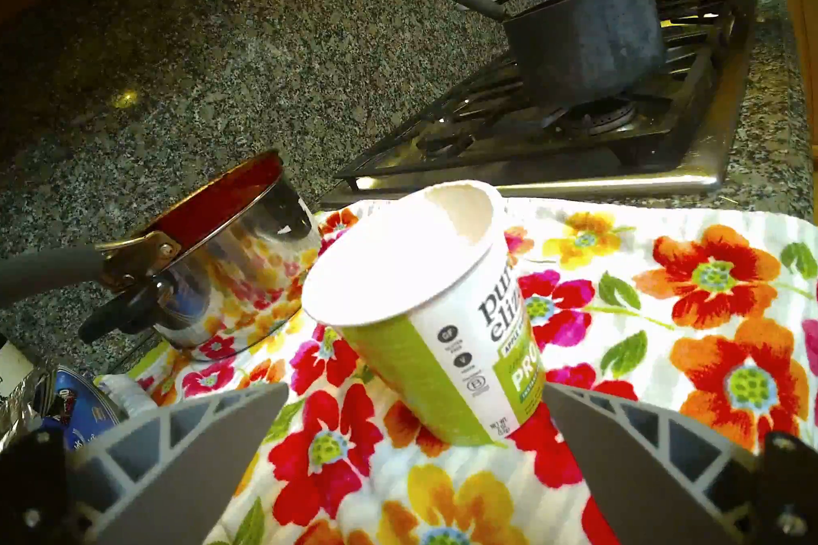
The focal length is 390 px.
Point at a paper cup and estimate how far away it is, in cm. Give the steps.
Location: (459, 349)
Edges: (383, 380), (507, 251)
Apparent size = sqrt((507 - 383)^2 + (380 - 251)^2) = 179 px
Actual size ≈ 6.5 cm
Distance = focal length * actual size / apparent size = 390 * 6.5 / 179 = 14.2 cm
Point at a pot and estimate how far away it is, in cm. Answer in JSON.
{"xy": [215, 271], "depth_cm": 29.9}
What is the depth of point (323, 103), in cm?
64.0
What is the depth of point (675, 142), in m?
0.26
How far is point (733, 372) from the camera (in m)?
0.14
